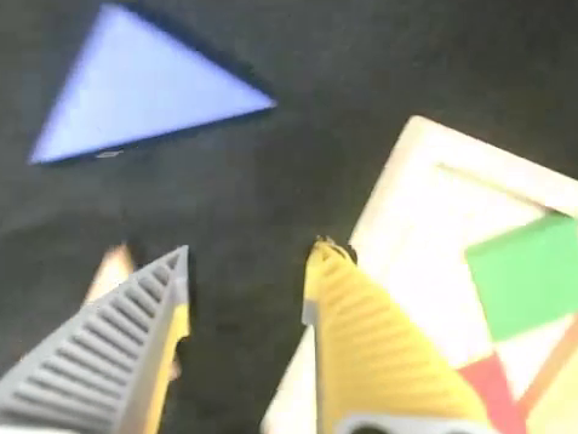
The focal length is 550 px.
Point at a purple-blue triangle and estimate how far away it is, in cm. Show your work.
Pixel: (136, 84)
Edges: (122, 7), (154, 135)
Apparent size = √((154 - 122)² + (135 - 7)²) = 132 px
Actual size ≈ 3.1 cm
Distance = focal length × actual size / apparent size = 550 × 3.1 / 132 = 12.9 cm
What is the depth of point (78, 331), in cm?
9.7
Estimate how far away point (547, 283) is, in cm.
16.5
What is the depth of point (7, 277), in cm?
16.3
